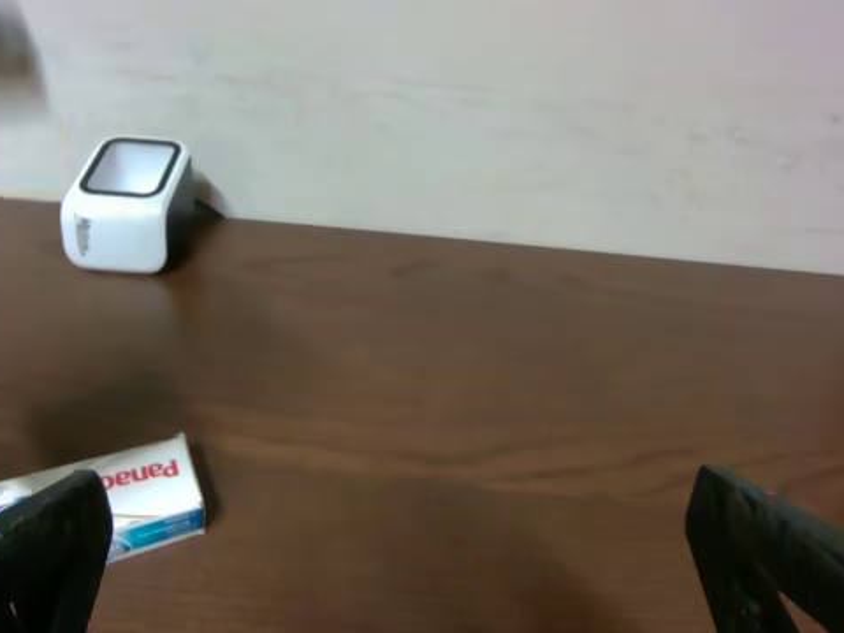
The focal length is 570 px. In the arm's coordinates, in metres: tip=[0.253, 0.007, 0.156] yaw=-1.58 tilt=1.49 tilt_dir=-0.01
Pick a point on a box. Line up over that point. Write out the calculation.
Box: pixel (148, 477)
Going straight down, the gripper lands: below the picture
Error right in the picture ≈ -0.109 m
Error up in the picture ≈ 0.129 m
Picture right, in the arm's axes = (cos(yaw), sin(yaw)) = (cos(-1.58), sin(-1.58)) = (-0.009, -1.000)
Picture up, in the arm's axes = (-sin(yaw), cos(yaw)) = (1.000, -0.009)
Move = error right * picture right + error up * picture up = -0.109 * (-0.009, -1.000) + 0.129 * (1.000, -0.009) = (0.130, 0.108) m
New position = tip + move = (0.253, 0.007) + (0.130, 0.108) = (0.383, 0.115) m
Length of the move = sqrt(0.130^2 + 0.108^2) = 0.169 m
Lined up before the move (within 0.02 m)? 0.169 >= 0.02, so no
